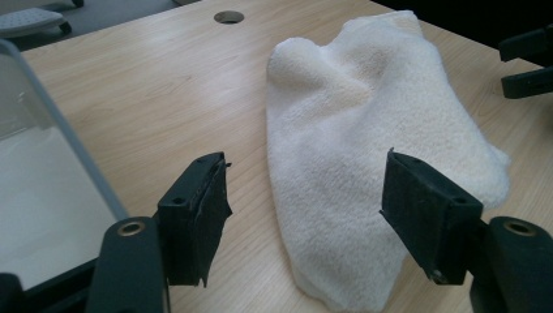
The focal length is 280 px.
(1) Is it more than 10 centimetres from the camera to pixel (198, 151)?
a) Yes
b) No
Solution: a
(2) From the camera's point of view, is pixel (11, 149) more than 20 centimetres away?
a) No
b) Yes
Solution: b
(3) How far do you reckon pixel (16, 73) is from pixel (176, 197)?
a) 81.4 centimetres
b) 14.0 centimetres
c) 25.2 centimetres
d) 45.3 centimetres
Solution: c
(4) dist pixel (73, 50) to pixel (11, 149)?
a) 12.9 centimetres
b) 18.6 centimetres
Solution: b
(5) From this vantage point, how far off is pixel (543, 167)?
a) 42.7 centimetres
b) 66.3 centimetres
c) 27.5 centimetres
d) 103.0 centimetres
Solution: c
